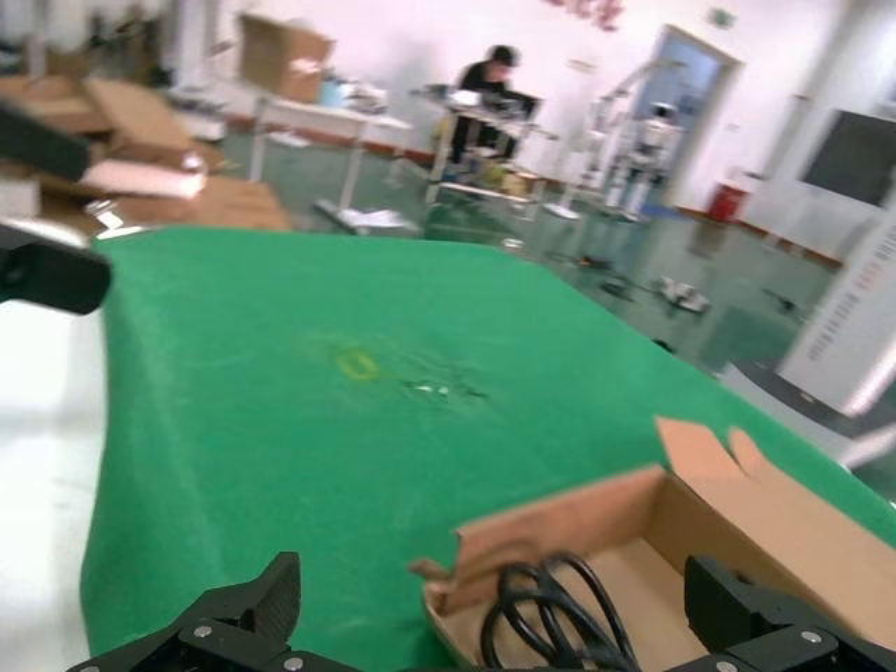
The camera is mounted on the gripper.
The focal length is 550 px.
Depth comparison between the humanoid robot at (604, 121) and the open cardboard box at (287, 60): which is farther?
humanoid robot
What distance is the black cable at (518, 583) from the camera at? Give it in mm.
292
